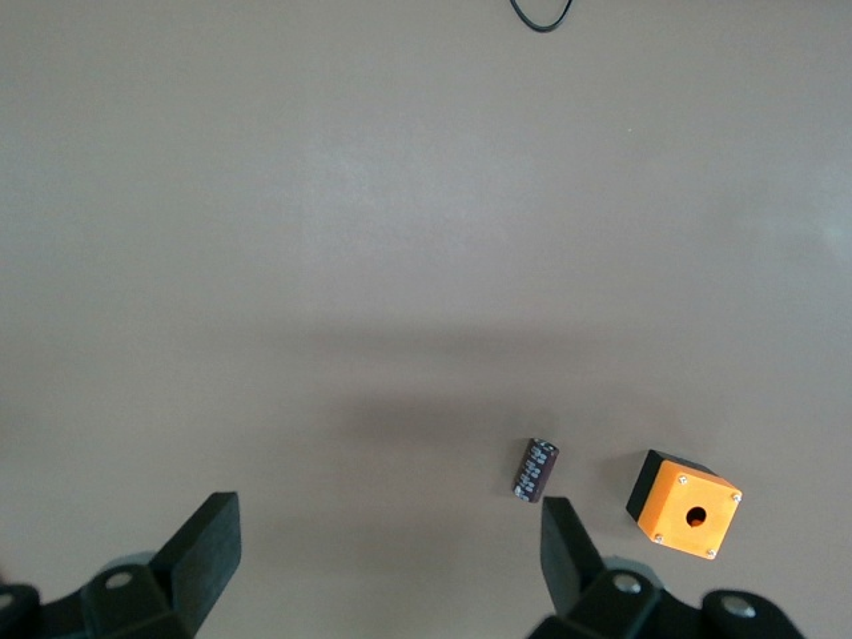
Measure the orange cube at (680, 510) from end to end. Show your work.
Physical size ≈ 8.8 cm
Opposite edges: (665, 545), (699, 466)
Size in the image = √((699 - 665)² + (545 - 466)²) = 86 px
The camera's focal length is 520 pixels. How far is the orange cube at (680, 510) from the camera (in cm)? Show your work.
Distance from the camera = focal length × physical size / size in the image = 520 × 8.8 / 86 = 53.2 cm
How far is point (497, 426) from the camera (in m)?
0.555
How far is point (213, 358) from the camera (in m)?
0.535
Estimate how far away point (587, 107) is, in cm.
51.2
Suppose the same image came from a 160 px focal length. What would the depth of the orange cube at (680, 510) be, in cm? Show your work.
Distance from the camera = focal length × physical size / size in the image = 160 × 8.8 / 86 = 16.4 cm
